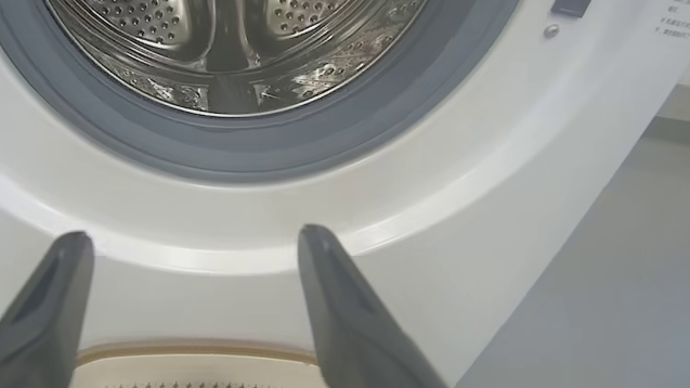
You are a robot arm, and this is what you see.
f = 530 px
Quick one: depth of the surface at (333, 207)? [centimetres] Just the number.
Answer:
41.9
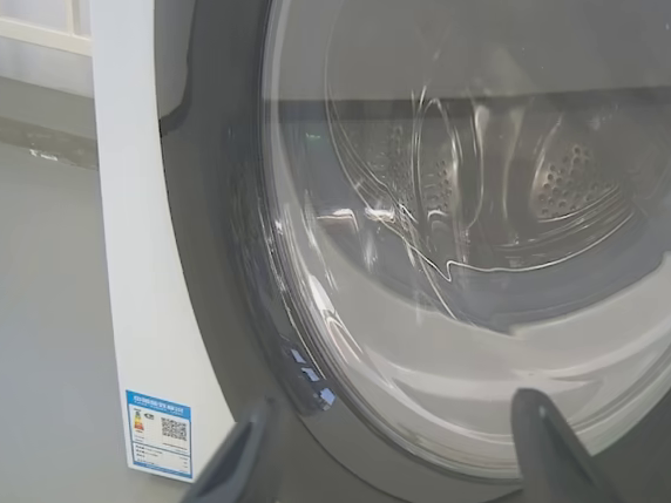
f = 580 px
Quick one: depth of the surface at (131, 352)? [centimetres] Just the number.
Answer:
55.1
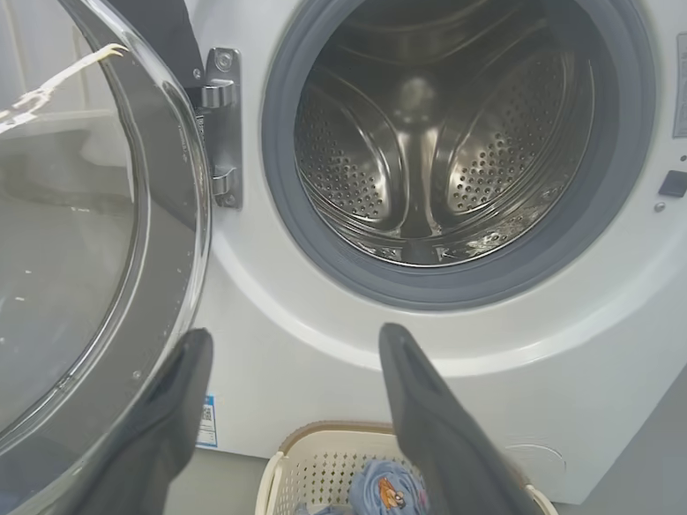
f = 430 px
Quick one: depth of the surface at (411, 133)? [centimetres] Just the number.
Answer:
68.3
